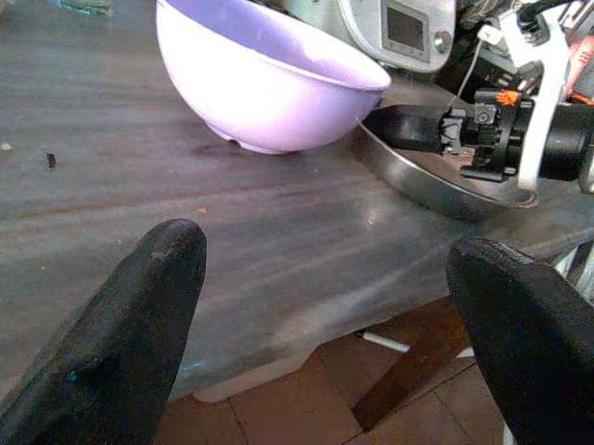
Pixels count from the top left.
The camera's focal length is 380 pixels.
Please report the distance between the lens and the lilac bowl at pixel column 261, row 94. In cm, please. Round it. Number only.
18
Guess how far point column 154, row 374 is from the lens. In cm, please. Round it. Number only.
7
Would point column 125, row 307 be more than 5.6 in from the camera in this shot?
no
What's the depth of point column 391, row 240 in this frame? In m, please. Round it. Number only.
0.21
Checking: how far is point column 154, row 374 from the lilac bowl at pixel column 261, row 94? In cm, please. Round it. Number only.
14
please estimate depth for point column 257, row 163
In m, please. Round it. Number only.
0.22
